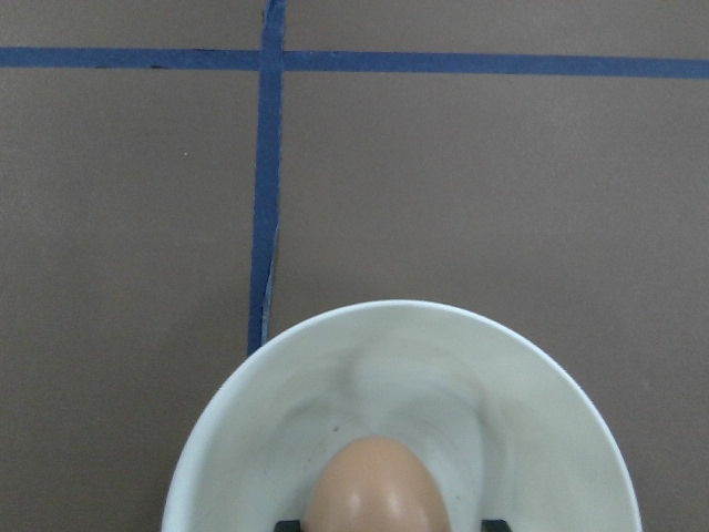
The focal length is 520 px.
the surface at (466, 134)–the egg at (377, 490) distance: 0.14 meters
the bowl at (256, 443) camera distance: 0.16 meters
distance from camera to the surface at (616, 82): 0.22 meters
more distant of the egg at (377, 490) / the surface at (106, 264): the surface at (106, 264)
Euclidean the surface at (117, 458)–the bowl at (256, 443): 0.05 meters
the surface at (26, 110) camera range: 0.20 meters
